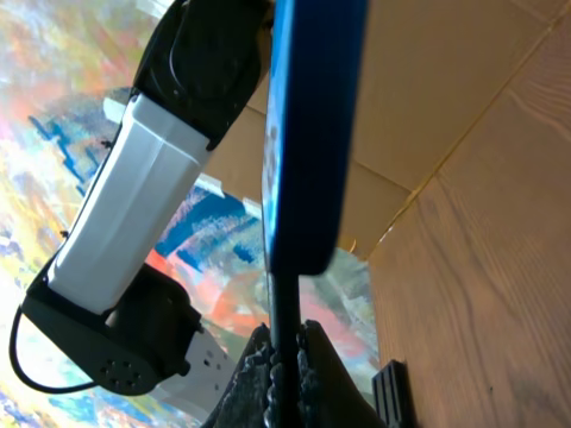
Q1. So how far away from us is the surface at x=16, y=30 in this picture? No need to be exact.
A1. 81 centimeters

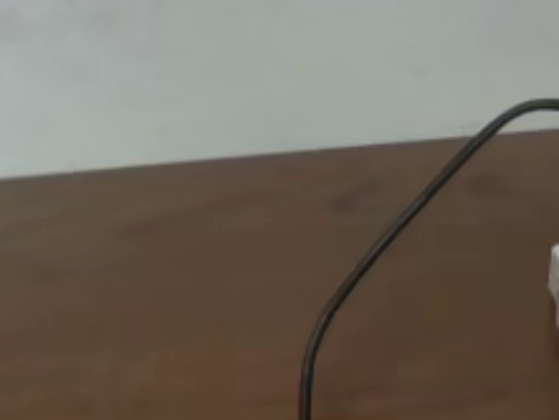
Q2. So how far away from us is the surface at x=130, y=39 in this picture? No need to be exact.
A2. 59 centimeters

